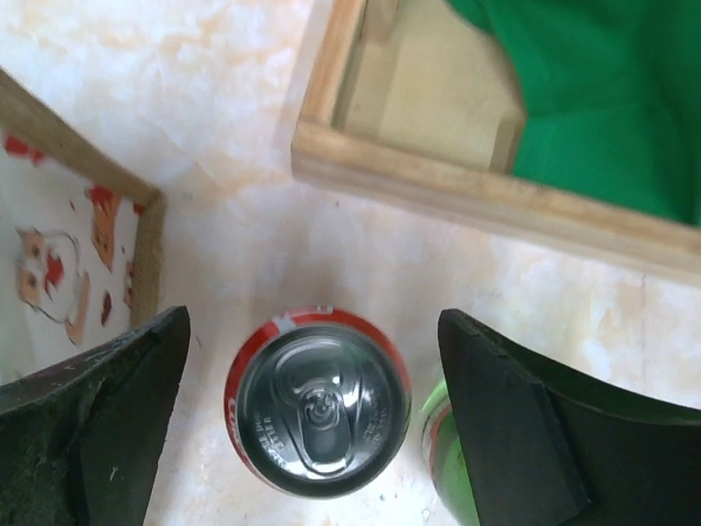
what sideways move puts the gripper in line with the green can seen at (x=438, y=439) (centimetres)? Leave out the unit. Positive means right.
+5.7
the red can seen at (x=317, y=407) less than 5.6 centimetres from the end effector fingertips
yep
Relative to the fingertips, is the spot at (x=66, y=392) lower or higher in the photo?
lower
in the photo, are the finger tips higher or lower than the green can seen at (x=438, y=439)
higher
